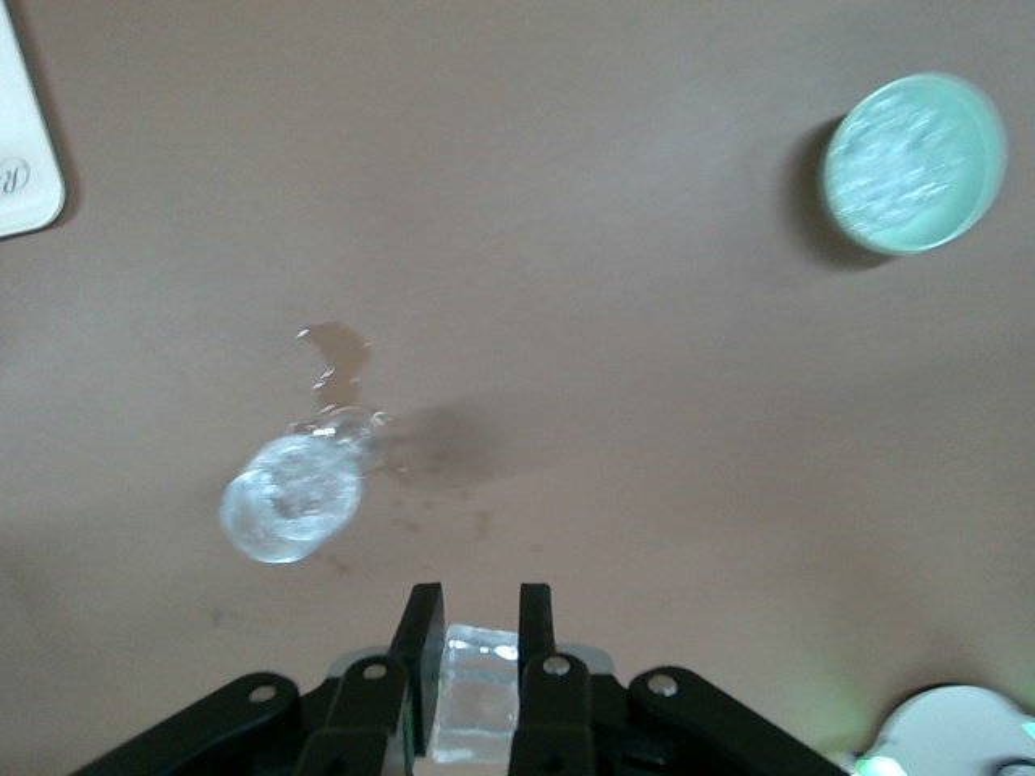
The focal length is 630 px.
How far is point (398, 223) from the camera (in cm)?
55.0
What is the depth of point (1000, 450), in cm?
58.6
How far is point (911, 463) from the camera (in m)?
0.587
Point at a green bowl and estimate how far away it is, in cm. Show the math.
Position in the image: (914, 165)
Endpoints: (847, 233), (984, 96)
Apparent span = √((984 - 847)² + (233 - 96)²) = 194 px
Actual span ≈ 14.7 cm
Depth = focal length × actual span / apparent span = 630 × 14.7 / 194 = 47.7 cm
